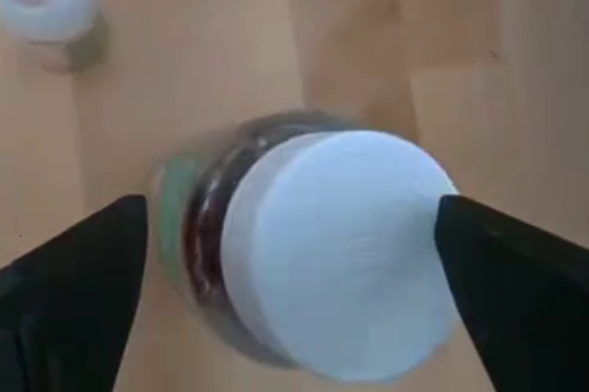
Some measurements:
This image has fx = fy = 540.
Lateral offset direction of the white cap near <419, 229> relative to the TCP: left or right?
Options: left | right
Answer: right
